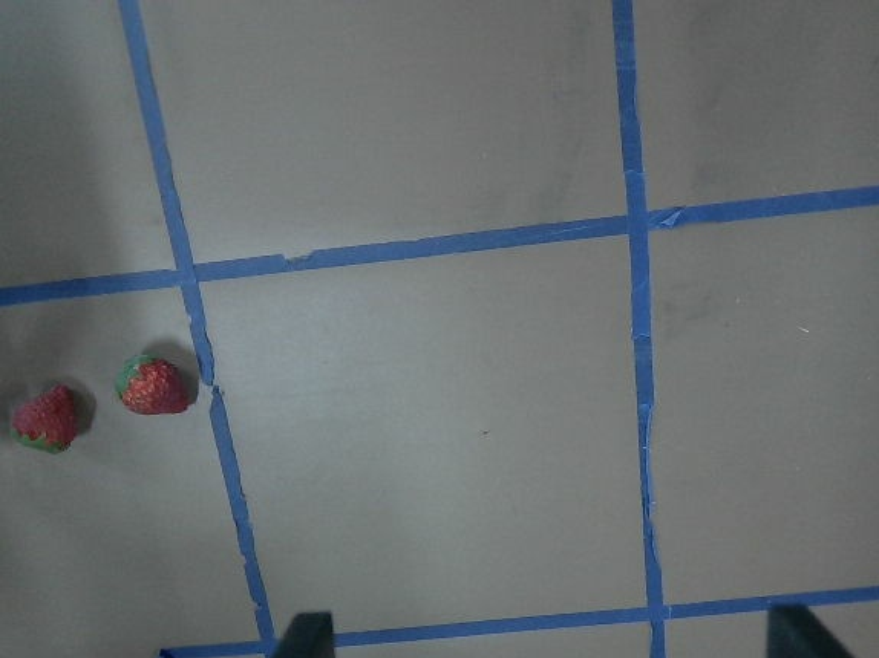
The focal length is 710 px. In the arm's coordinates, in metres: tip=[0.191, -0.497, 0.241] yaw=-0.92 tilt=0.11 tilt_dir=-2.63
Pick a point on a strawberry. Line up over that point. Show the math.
Strawberry: pixel (46, 420)
Spot straight below the gripper: (524, 383)
Error right in the picture ~ -0.256 m
Error up in the picture ~ -0.010 m
Picture right, in the arm's axes = (cos(yaw), sin(yaw)) = (cos(-0.92), sin(-0.92)) = (0.606, -0.796)
Picture up, in the arm's axes = (-sin(yaw), cos(yaw)) = (0.796, 0.606)
Move = error right * picture right + error up * picture up = -0.256 * (0.606, -0.796) + (-0.010) * (0.796, 0.606) = (-0.163, 0.198) m
Goal = tip + move = (0.191, -0.497) + (-0.163, 0.198) = (0.028, -0.299) m
Length of the move = sqrt((-0.163)**2 + 0.198**2) = 0.256 m
Lined up already (within 0.02 m)? 0.256 >= 0.02, so no
